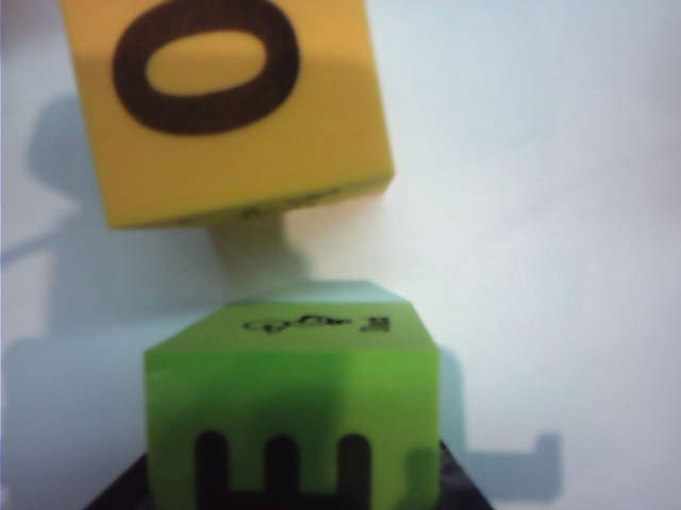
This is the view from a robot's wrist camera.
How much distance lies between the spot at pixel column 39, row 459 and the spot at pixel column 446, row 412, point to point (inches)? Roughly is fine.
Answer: 5 inches
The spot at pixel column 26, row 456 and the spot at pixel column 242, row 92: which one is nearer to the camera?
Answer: the spot at pixel column 242, row 92
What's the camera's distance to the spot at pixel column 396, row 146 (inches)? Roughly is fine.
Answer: 5 inches
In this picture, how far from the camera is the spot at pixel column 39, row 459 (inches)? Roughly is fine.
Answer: 5 inches
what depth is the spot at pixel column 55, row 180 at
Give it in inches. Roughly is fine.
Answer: 5 inches
